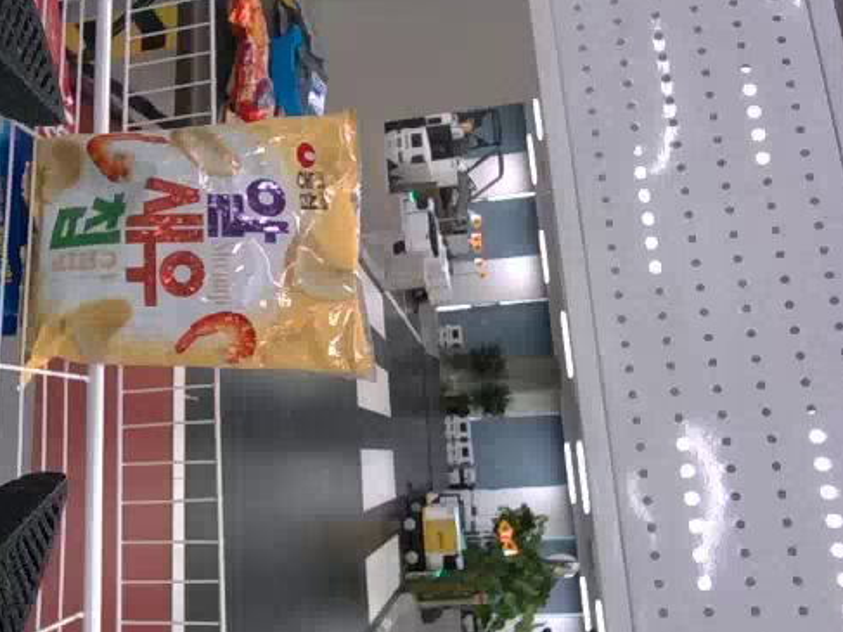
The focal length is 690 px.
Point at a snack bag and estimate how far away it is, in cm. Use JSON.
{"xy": [199, 246], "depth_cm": 42.7}
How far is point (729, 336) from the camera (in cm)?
42.0
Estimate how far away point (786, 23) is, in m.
0.446
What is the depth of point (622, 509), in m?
0.412
